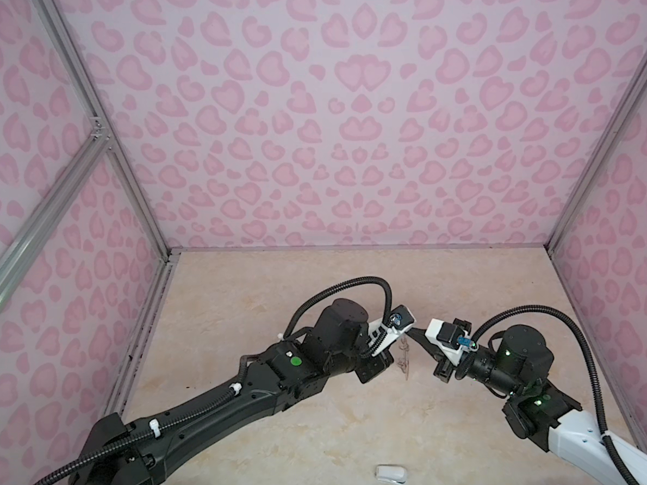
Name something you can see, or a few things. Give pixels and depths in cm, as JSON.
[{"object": "small white plastic object", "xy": [387, 473], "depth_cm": 81.0}]
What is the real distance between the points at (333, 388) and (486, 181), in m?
0.673
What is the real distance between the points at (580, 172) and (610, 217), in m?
0.140
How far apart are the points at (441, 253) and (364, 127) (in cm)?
44.8
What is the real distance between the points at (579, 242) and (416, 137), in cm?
56.7
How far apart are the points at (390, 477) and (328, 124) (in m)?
0.785
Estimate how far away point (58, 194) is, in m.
0.783
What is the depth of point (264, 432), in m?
0.885
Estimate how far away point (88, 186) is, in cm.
93.3
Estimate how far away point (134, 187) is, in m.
1.057
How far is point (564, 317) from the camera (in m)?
0.552
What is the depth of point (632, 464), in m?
0.484
